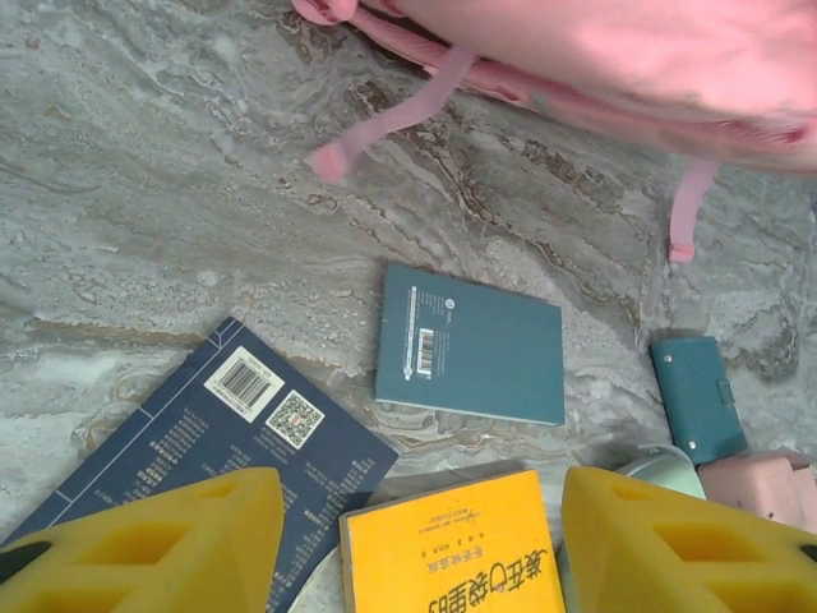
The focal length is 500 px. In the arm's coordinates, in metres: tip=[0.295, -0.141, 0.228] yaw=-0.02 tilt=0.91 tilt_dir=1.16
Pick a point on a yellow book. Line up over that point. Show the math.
Yellow book: pixel (466, 548)
Spot straight below the gripper: (250, 497)
Error right in the picture ≈ 0.127 m
Error up in the picture ≈ -0.028 m
Picture right, in the arm's axes = (cos(yaw), sin(yaw)) = (cos(-0.02), sin(-0.02)) = (1.000, -0.020)
Picture up, in the arm's axes = (-sin(yaw), cos(yaw)) = (0.020, 1.000)
Move = error right · picture right + error up · picture up = 0.127 · (1.000, -0.020) + (-0.028) · (0.020, 1.000) = (0.126, -0.031) m
Goal = tip + move = (0.295, -0.141) + (0.126, -0.031) = (0.421, -0.172) m
Length of the move = √(0.126² + (-0.031)²) = 0.130 m
Lined up to begin with (within 0.02 m)? 0.130 ≥ 0.02, so no
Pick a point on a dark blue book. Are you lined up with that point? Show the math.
Dark blue book: pixel (234, 409)
Spot straight below the gripper: (250, 497)
Error right in the picture ≈ -0.015 m
Error up in the picture ≈ 0.046 m
Picture right, in the arm's axes = (cos(yaw), sin(yaw)) = (cos(-0.02), sin(-0.02)) = (1.000, -0.020)
Picture up, in the arm's axes = (-sin(yaw), cos(yaw)) = (0.020, 1.000)
Move = error right · picture right + error up · picture up = -0.015 · (1.000, -0.020) + 0.046 · (0.020, 1.000) = (-0.014, 0.046) m
Goal = tip + move = (0.295, -0.141) + (-0.014, 0.046) = (0.281, -0.095) m
Length of the move = √((-0.014)² + 0.046²) = 0.048 m
Lined up (within 0.02 m)? 0.048 ≥ 0.02, so no
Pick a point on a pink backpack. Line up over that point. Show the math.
Pink backpack: pixel (710, 82)
Spot straight below the gripper: (250, 497)
Error right in the picture ≈ 0.136 m
Error up in the picture ≈ 0.161 m
Picture right, in the arm's axes = (cos(yaw), sin(yaw)) = (cos(-0.02), sin(-0.02)) = (1.000, -0.020)
Picture up, in the arm's axes = (-sin(yaw), cos(yaw)) = (0.020, 1.000)
Move = error right · picture right + error up · picture up = 0.136 · (1.000, -0.020) + 0.161 · (0.020, 1.000) = (0.139, 0.158) m
Goal = tip + move = (0.295, -0.141) + (0.139, 0.158) = (0.434, 0.017) m
Length of the move = √(0.139² + 0.158²) = 0.210 m
Lined up to begin with (within 0.02 m)? 0.210 ≥ 0.02, so no
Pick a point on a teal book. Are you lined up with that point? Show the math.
Teal book: pixel (466, 348)
Spot straight below the gripper: (250, 497)
Error right in the picture ≈ 0.130 m
Error up in the picture ≈ 0.097 m
Picture right, in the arm's axes = (cos(yaw), sin(yaw)) = (cos(-0.02), sin(-0.02)) = (1.000, -0.020)
Picture up, in the arm's axes = (-sin(yaw), cos(yaw)) = (0.020, 1.000)
Move = error right · picture right + error up · picture up = 0.130 · (1.000, -0.020) + 0.097 · (0.020, 1.000) = (0.132, 0.094) m
Goal = tip + move = (0.295, -0.141) + (0.132, 0.094) = (0.427, -0.047) m
Length of the move = √(0.132² + 0.094²) = 0.162 m
Lined up (within 0.02 m)? 0.162 ≥ 0.02, so no
